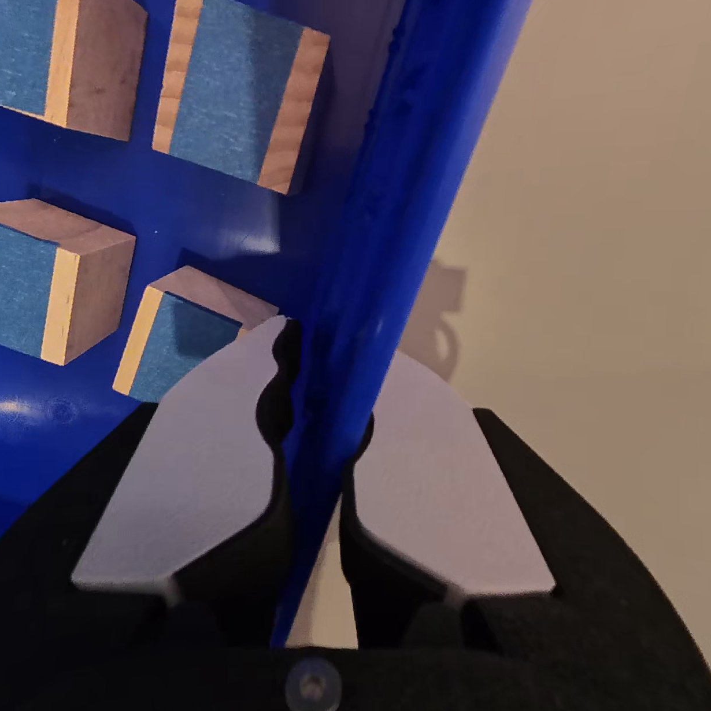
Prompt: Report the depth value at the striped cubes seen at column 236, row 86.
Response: 119 millimetres

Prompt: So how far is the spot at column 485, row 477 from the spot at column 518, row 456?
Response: 9 millimetres

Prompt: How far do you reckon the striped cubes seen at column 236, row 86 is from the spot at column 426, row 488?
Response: 109 millimetres

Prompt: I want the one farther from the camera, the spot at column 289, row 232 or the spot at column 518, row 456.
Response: the spot at column 289, row 232

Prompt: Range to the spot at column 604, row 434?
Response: 201 millimetres

